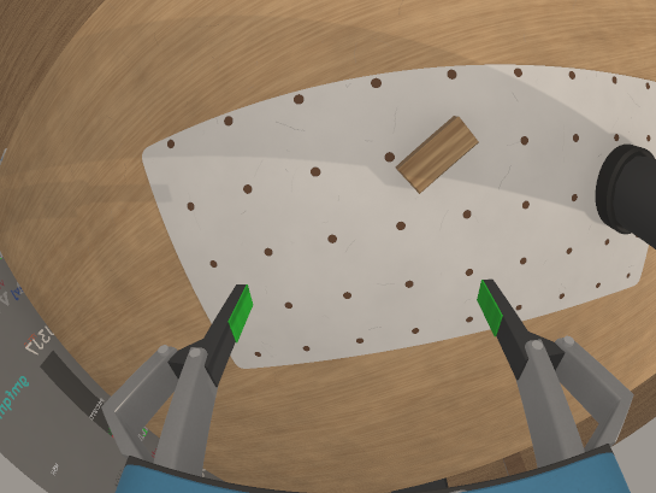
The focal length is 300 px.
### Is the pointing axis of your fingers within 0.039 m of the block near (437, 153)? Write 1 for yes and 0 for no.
0

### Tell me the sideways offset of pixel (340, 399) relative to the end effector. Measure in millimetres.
Estimate: 31 mm left.

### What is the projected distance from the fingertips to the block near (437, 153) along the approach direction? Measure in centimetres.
Still 9.5 cm.

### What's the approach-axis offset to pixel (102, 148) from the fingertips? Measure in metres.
That'd be 0.107 m.

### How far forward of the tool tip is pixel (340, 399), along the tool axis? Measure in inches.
Around 3.8 in forward.

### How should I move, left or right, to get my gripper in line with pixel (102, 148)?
Left, no doubt.

